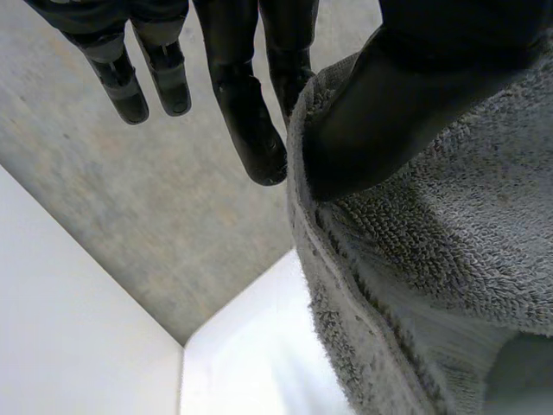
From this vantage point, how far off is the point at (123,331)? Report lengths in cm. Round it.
I'd estimate 59 cm.
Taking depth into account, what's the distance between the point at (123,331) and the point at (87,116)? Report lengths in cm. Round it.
Around 41 cm, point to point.
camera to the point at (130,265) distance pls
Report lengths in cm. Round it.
70 cm, roughly.
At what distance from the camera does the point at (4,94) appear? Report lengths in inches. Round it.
Somewhere near 24 in.
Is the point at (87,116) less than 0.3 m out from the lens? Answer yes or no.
No.
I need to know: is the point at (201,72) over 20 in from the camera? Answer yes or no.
Yes.
